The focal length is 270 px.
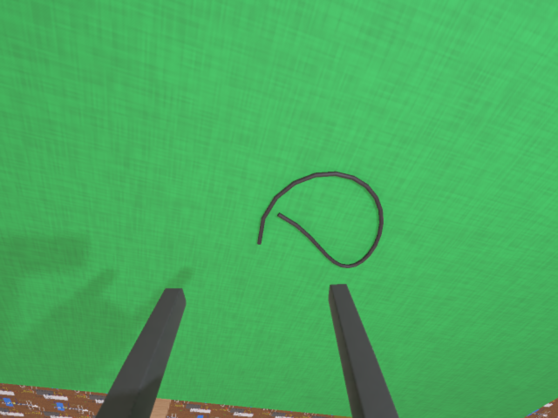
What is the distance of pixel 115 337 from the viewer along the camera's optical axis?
0.399 metres

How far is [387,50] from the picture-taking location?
0.213 meters

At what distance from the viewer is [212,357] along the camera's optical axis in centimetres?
43.4

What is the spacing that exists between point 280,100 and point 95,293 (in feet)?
1.095

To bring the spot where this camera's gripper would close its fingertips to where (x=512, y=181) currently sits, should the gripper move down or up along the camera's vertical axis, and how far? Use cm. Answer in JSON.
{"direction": "up", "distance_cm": 6.5}

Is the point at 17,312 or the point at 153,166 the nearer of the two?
the point at 153,166

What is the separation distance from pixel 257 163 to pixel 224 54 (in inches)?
3.71

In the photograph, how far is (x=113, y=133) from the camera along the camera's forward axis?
0.791ft

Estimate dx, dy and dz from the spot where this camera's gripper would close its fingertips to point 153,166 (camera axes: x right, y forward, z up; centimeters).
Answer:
(-11.2, 14.1, 7.8)

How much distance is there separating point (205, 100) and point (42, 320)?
15.35 inches

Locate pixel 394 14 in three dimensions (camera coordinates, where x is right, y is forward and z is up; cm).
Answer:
(8.6, 20.1, 14.6)

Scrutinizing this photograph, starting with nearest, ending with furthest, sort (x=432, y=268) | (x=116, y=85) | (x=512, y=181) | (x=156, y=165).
(x=116, y=85) → (x=156, y=165) → (x=512, y=181) → (x=432, y=268)

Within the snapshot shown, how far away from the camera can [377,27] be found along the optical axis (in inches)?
8.07

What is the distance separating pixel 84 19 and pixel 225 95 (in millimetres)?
111

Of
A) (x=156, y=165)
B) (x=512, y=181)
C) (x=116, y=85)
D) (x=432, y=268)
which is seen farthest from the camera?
(x=432, y=268)

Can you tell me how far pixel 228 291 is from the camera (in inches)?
13.93

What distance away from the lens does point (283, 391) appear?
1.644 feet

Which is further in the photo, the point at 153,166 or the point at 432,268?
the point at 432,268

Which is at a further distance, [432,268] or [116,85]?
[432,268]

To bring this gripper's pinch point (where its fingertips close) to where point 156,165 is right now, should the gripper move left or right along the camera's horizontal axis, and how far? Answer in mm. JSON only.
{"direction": "left", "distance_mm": 108}

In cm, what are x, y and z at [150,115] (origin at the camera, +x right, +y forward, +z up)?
(-11.2, 23.4, 8.1)

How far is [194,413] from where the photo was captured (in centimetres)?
226.9

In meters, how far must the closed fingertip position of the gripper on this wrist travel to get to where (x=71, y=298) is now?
0.360

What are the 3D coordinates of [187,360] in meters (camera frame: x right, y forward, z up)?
(-0.150, 0.437, -0.248)

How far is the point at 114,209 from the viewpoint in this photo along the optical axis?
0.927 feet

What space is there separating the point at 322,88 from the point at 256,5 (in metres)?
0.077

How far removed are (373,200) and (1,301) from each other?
0.486m
